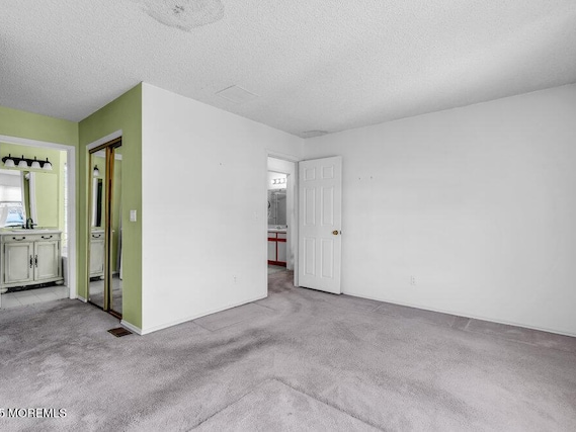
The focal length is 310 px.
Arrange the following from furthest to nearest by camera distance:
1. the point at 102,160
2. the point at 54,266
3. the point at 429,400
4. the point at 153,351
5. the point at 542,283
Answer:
the point at 54,266 > the point at 102,160 > the point at 542,283 > the point at 153,351 > the point at 429,400

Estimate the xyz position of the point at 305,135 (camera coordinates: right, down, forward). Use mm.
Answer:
(285, -1330, 5033)

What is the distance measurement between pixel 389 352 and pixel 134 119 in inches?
133

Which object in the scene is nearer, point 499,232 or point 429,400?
point 429,400

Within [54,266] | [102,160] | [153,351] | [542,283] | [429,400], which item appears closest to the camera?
[429,400]

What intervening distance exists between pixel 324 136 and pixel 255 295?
275 cm

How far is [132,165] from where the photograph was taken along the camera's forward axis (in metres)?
3.27

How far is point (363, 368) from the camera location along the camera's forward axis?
241 cm

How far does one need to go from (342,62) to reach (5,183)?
5.91 metres

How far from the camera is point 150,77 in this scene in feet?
9.80

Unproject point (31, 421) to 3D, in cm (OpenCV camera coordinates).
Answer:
(-149, 119, 179)

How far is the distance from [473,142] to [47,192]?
6.80 m

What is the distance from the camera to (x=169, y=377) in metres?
2.26

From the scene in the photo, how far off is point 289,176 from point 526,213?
4917mm

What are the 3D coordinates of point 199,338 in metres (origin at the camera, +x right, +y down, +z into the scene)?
(-0.86, 1.19, 2.99)

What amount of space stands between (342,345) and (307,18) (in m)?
2.68

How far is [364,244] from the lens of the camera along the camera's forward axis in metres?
4.54

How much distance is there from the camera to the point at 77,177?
4.44 metres

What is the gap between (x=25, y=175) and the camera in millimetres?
5360

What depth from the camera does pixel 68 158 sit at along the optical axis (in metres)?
4.44

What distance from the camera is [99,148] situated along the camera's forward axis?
402 centimetres

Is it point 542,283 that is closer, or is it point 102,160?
point 542,283

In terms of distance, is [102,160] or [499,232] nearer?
[499,232]
